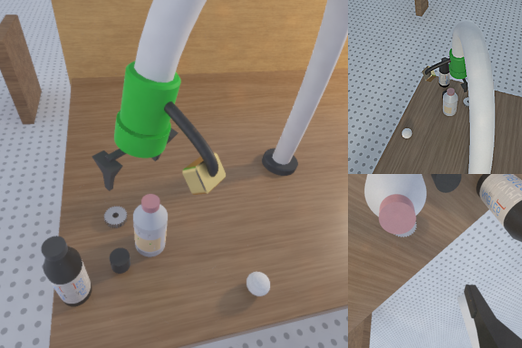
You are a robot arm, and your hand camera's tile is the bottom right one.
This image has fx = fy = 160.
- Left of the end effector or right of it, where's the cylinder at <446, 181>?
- Right
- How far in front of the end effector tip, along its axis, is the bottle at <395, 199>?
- 39 millimetres
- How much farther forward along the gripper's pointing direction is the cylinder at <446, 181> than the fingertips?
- 149 millimetres
